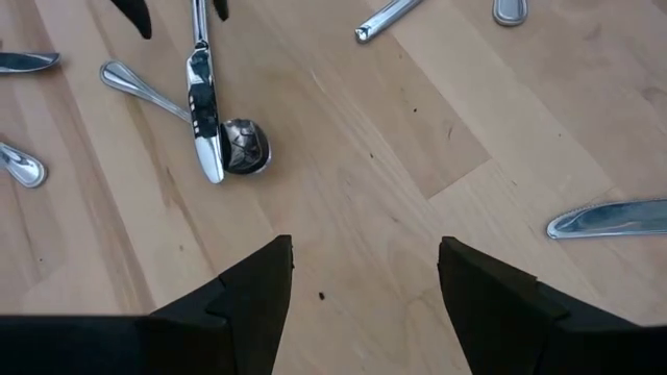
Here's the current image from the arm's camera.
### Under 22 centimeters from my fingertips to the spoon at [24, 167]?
no

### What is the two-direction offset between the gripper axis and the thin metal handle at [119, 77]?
18.5 centimeters left, 4.5 centimeters up

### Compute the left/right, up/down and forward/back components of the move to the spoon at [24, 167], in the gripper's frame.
25.5 centimeters left, 2.0 centimeters down, 15.5 centimeters forward

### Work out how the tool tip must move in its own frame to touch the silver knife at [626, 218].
15.1 centimeters right, 2.4 centimeters down, 7.2 centimeters forward

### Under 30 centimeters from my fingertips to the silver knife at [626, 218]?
yes

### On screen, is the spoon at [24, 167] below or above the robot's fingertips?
above

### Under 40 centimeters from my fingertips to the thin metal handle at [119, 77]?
yes

